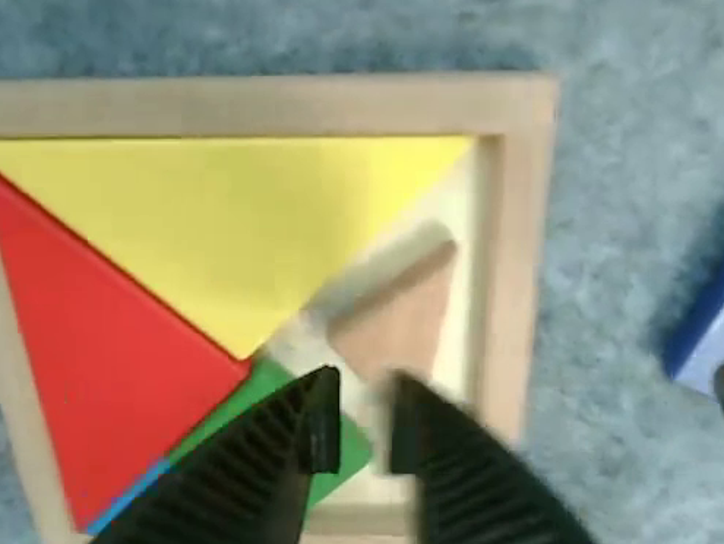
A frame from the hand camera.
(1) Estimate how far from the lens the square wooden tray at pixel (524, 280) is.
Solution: approx. 13.6 cm
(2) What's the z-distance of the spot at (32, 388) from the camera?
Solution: approx. 15.2 cm
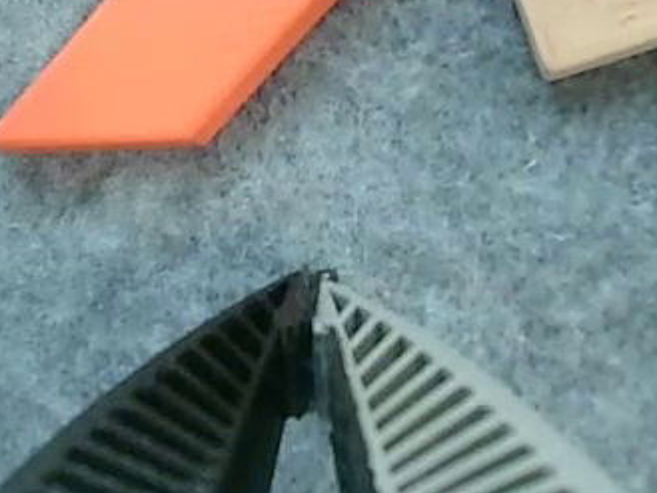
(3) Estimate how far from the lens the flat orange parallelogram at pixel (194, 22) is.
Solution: approx. 13.0 cm
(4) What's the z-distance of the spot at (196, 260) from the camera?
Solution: approx. 14.0 cm
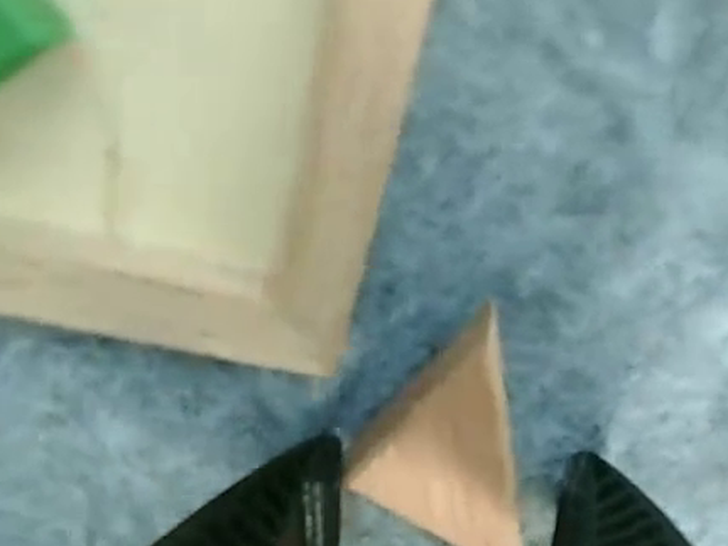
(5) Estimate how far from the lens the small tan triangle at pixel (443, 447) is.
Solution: approx. 10.3 cm
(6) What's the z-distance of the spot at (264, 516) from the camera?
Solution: approx. 9.9 cm
